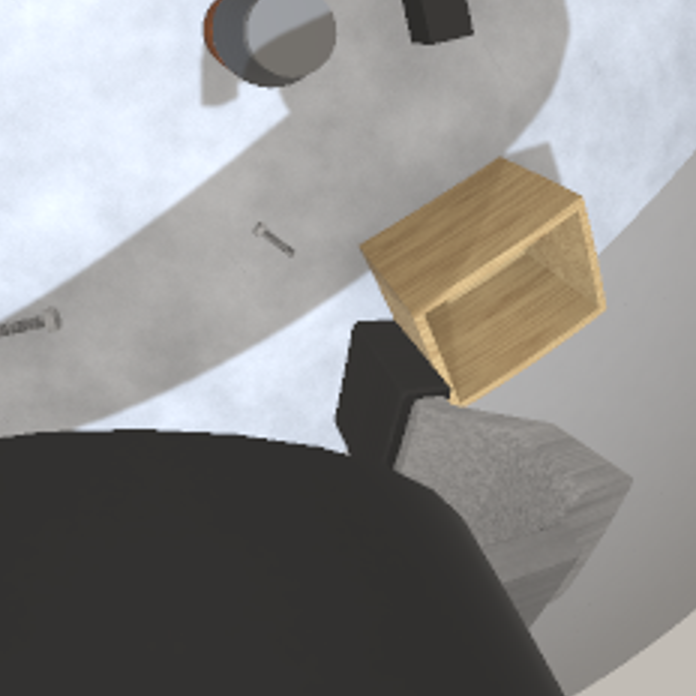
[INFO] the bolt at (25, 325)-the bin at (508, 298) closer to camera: The bolt
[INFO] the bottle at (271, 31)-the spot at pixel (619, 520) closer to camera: The bottle at (271, 31)
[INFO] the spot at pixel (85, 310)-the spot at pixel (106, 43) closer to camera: The spot at pixel (106, 43)
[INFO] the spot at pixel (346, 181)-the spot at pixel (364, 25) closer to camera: The spot at pixel (364, 25)
